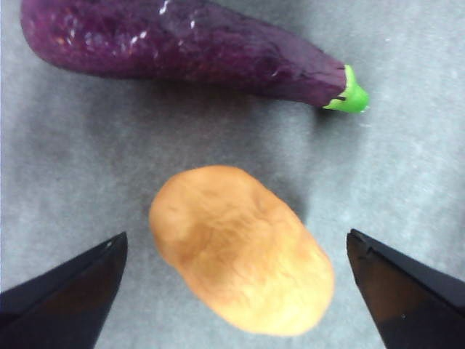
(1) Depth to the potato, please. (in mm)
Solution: 131 mm or so.
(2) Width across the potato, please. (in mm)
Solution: 54 mm wide.
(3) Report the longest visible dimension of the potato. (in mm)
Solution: 91 mm or so.
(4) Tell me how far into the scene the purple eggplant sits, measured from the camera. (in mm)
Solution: About 136 mm from the camera.
